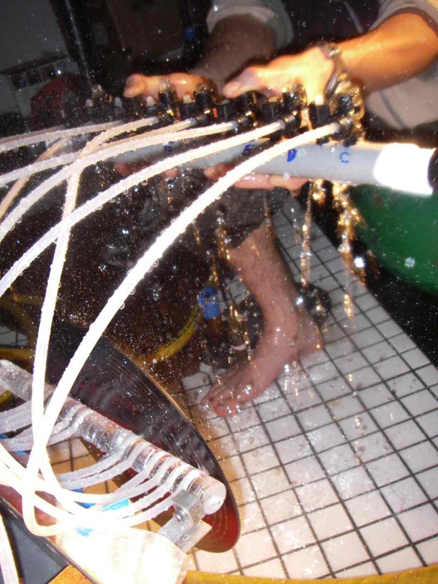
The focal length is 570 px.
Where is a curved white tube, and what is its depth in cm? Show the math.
Pixel: (122, 296)
Opposite edges: (22, 509), (332, 124)
Apparent size = √((332 - 22)² + (509 - 124)²) = 494 px
Actual size ≈ 39.5 cm
Distance = focal length × actual size / apparent size = 570 × 39.5 / 494 = 45.6 cm
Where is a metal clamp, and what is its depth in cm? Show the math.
Pixel: (186, 522)
Opposite edges: (182, 550), (190, 493)
Apparent size = √((190 - 182)² + (550 - 493)²) = 58 px
Actual size ≈ 5.0 cm
Distance = focal length × actual size / apparent size = 570 × 5.0 / 58 = 49.1 cm
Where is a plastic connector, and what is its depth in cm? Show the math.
Pixel: (166, 95)
Opposite edges: (164, 77), (168, 111)
Apparent size = √((168 - 164)² + (111 - 77)²) = 34 px
Actual size ≈ 4.2 cm
Distance = focal length × actual size / apparent size = 570 × 4.2 / 34 = 70.4 cm
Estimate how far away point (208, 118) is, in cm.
67.2
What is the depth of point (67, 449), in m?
0.972
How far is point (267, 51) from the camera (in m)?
1.019
